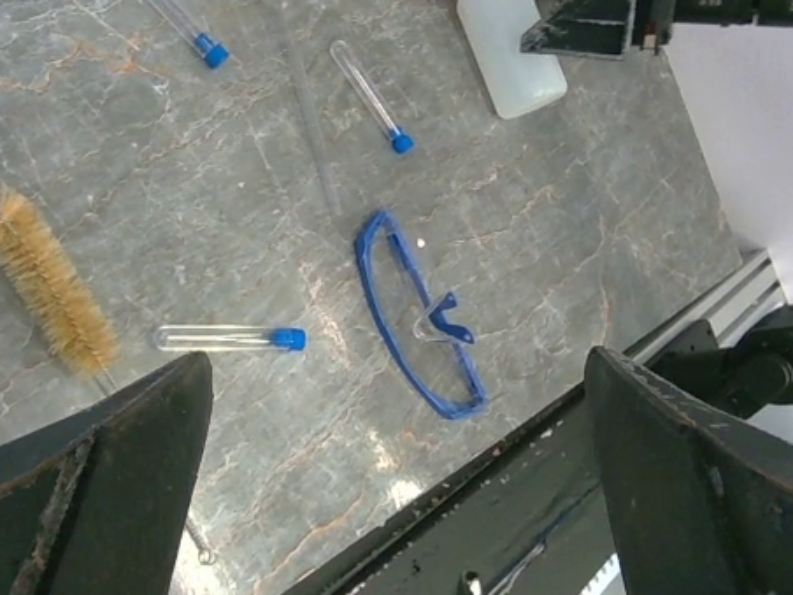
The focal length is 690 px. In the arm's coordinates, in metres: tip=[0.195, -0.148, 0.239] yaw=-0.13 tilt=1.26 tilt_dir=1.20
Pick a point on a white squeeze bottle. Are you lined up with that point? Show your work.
White squeeze bottle: at (497, 9)
Where the gripper would land, going straight down: (105, 430)
Offset right in the picture: about 0.234 m
Offset up in the picture: about 0.321 m
Picture right, in the arm's axes = (cos(yaw), sin(yaw)) = (cos(-0.13), sin(-0.13)) = (0.992, -0.130)
Picture up, in the arm's axes = (-sin(yaw), cos(yaw)) = (0.130, 0.992)
Move = offset right * picture right + offset up * picture up = 0.234 * (0.992, -0.130) + 0.321 * (0.130, 0.992) = (0.274, 0.288) m
Target = tip + move = (0.195, -0.148) + (0.274, 0.288) = (0.469, 0.140) m
Distance to move = sqrt(0.274^2 + 0.288^2) = 0.398 m
Lined up (within 0.02 m)? 0.398 >= 0.02, so no
